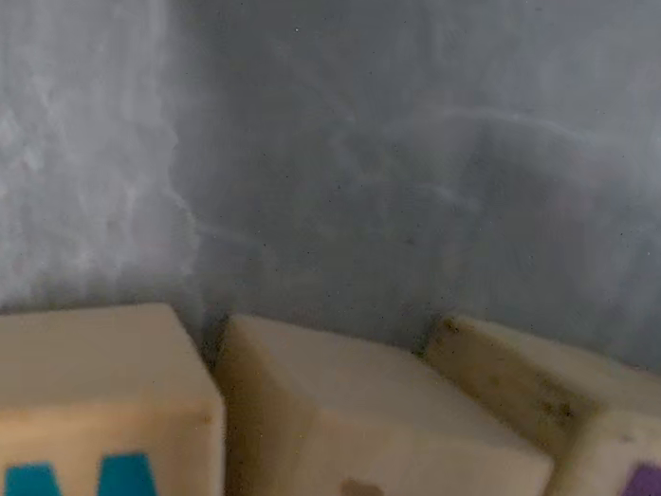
Q: How far is the teal-M cube at (86, 483) from me, looking through this camera?
[a] 6 centimetres
[b] 10 centimetres
[c] 18 centimetres
[d] 4 centimetres
A: [a] 6 centimetres
Q: Does the surface at (640, 162) or the surface at (100, 335) sit farther from the camera?
[a] the surface at (100, 335)
[b] the surface at (640, 162)
A: [b] the surface at (640, 162)
Q: How far into the scene is the surface at (584, 434), counting from the camera?
[a] 8 centimetres
[b] 5 centimetres
A: [a] 8 centimetres
Q: Which one is less deep in the scene, the surface at (192, 472) or the surface at (518, 130)?
[a] the surface at (192, 472)
[b] the surface at (518, 130)
A: [a] the surface at (192, 472)
Q: Camera distance of the surface at (181, 318)?
[a] 9 centimetres
[b] 4 centimetres
A: [a] 9 centimetres
Q: What's the depth to the surface at (23, 106)?
[a] 11 centimetres
[b] 8 centimetres
[c] 16 centimetres
A: [b] 8 centimetres
Q: Find the real distance, not the image one, between the surface at (192, 472) and the teal-M cube at (86, 483). [cm] Roughly is fine.
A: 1 centimetre
